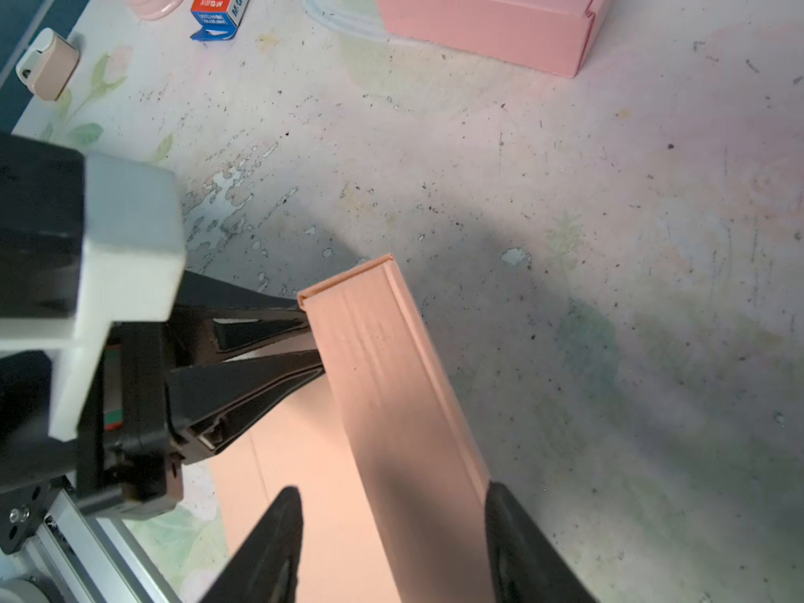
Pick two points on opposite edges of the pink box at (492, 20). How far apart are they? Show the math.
Real size ≈ 15.2 cm
Opposite edges: (383, 20), (602, 20)
Size in the image = 602 - 383 = 219 px
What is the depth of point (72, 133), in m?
0.39
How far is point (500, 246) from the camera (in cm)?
23.0
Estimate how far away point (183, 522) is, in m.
0.26
